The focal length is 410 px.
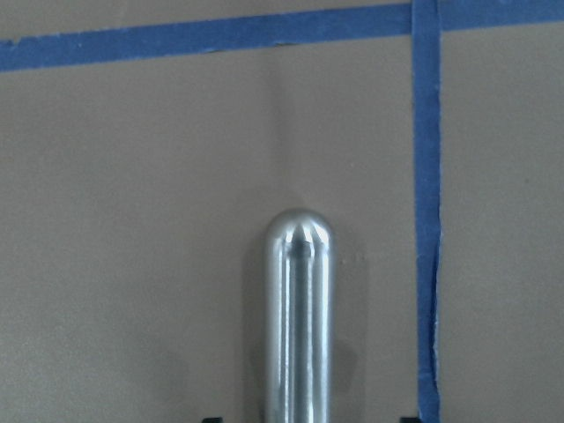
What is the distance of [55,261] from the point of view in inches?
5.89

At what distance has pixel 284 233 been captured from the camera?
14.9 centimetres

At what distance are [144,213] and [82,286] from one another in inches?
1.48

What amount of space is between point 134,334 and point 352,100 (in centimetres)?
11.9

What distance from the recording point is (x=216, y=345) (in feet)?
0.527

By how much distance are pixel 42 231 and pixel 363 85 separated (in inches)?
4.90

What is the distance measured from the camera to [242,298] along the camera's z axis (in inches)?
6.16

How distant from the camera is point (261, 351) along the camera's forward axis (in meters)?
0.162

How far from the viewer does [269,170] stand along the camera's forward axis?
0.146m

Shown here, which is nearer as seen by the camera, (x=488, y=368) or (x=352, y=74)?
(x=352, y=74)

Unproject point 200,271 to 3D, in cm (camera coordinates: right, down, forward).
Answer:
(-3.1, 2.2, 15.3)

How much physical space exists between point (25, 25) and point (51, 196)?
5.6cm

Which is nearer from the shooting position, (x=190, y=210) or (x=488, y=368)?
(x=190, y=210)

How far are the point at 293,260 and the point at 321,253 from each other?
0.034 ft

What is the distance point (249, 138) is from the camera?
5.62 inches

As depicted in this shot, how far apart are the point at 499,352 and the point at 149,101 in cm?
16.6

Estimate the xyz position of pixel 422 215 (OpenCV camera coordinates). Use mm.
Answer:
(52, 1, 152)

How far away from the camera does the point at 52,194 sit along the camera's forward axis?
0.144 metres

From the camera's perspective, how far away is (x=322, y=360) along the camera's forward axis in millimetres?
156

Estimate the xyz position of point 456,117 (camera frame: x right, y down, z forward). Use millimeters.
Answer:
(61, -34, 144)

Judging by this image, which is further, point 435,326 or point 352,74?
point 435,326
